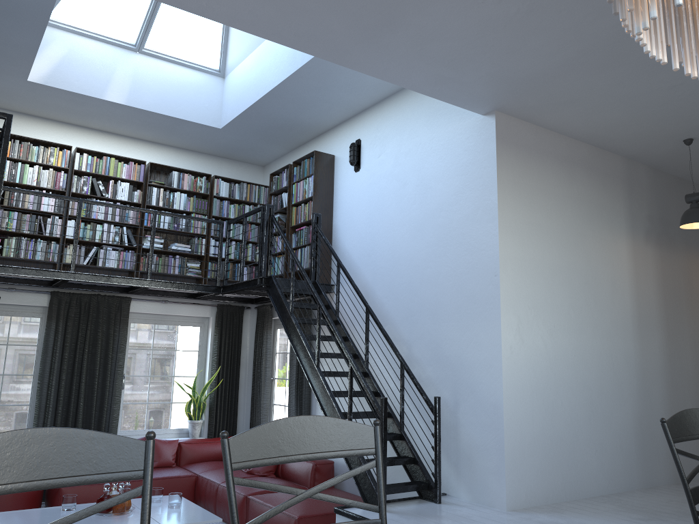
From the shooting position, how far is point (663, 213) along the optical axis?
6716 millimetres

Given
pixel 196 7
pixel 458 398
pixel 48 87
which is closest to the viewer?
pixel 196 7

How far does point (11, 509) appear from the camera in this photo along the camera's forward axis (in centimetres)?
590

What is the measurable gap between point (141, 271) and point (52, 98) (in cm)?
225

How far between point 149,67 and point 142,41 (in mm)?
307

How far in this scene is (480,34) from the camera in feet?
13.6

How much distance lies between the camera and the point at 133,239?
7.68 meters

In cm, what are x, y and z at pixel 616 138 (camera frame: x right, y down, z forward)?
(261, -97, 593)

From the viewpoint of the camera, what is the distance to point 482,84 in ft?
16.0

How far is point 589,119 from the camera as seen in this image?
18.0 ft

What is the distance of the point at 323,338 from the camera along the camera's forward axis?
6138 millimetres

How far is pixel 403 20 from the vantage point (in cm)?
398

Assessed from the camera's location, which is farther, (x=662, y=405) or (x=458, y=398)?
(x=662, y=405)

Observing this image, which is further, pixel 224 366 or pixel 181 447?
pixel 224 366

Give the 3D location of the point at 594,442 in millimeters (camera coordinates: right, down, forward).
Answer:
(2191, 1829, 5401)

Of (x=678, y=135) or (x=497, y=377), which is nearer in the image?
(x=497, y=377)

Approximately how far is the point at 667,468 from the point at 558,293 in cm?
224

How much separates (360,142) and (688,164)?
3.62m

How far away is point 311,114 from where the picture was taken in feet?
23.8

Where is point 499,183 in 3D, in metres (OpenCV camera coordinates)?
(1.29, -0.47, 5.22)

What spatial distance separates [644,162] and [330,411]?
4.29 meters

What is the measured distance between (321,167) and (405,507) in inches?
160

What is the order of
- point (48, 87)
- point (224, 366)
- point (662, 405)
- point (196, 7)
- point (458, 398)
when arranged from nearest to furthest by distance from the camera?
1. point (196, 7)
2. point (458, 398)
3. point (662, 405)
4. point (48, 87)
5. point (224, 366)
